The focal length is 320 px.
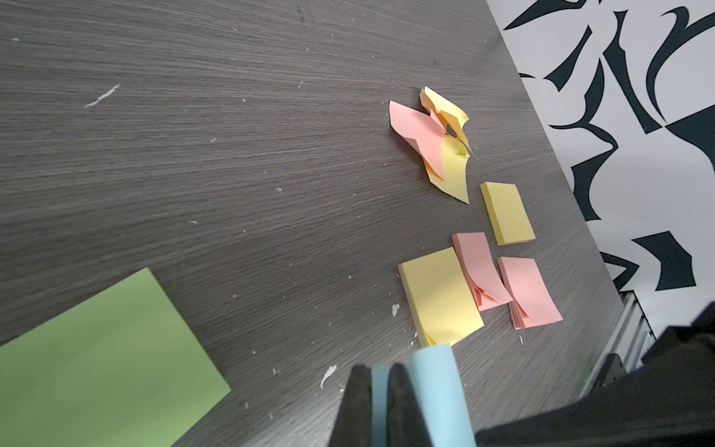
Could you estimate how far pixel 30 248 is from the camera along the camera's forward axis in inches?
6.15

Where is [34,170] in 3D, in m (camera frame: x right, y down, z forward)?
(-0.159, -0.025, 0.164)

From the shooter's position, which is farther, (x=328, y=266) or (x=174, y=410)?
(x=328, y=266)

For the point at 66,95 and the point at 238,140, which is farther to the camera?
the point at 238,140

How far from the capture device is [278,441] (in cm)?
19.2

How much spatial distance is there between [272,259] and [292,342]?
52mm

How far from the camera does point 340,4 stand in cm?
34.5

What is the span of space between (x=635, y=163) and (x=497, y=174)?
35.7 cm

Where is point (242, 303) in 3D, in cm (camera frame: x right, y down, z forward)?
(-7.0, 4.5, 20.2)

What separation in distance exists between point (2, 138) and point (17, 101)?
0.021 metres

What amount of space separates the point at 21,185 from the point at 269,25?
0.676 feet

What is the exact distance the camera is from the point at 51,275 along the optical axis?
158 mm

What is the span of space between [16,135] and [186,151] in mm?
74

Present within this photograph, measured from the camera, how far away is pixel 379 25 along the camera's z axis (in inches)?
14.93

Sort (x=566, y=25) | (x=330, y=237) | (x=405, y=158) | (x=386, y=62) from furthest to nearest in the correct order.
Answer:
(x=566, y=25), (x=386, y=62), (x=405, y=158), (x=330, y=237)

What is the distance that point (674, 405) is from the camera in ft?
0.301

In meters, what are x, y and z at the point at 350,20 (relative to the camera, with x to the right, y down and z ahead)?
(-0.008, -0.215, 0.349)

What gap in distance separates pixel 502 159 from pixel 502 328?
9.42 inches

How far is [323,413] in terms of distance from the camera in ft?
0.692

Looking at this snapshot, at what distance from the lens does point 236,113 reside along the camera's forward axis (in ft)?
0.774

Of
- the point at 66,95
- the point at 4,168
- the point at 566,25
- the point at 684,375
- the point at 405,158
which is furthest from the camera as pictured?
the point at 566,25

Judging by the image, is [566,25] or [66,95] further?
[566,25]

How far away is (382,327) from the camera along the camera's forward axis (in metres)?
0.256
